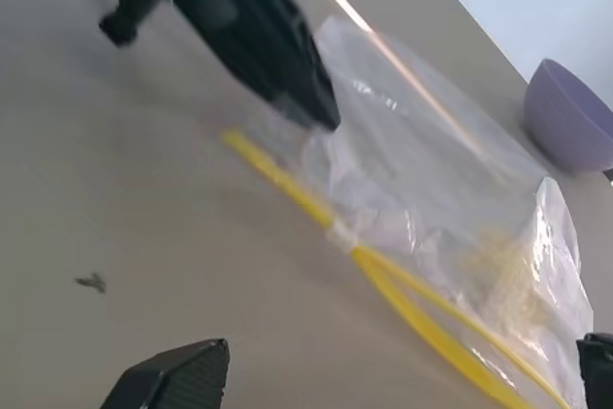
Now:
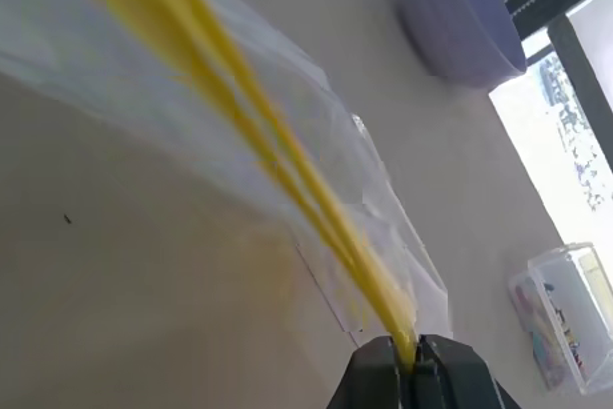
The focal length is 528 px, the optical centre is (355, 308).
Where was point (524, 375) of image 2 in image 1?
out of view
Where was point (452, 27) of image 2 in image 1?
[567, 127]
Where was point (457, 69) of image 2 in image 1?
[577, 159]
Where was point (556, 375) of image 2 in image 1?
out of view
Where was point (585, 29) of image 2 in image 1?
out of view
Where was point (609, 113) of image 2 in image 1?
out of view
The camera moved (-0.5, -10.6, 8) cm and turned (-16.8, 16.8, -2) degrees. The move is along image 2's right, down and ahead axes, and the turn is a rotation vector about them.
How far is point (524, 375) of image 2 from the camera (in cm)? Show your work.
Match in image 1: out of view, so can't triangulate
Depth ~ 36.5 cm
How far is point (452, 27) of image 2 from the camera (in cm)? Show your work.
Match in image 1: (567, 127)
Lens distortion: small
Corrected for the turn = (567, 127) rotated by (16.8, -16.8, 2) degrees = (429, -43)
Parallax in y = -43 - 27 = -70 px
Pixels from centre = -43 - 308 = -351 px
Depth = (focal length * move down - pixels from centre * move ahead) / parallax = (528 * (-10.6) - (-351) * 8) / (-70) = (-5596.8 - (-2808)) / (-70) = -2788.8 / (-70) = 39.8 cm
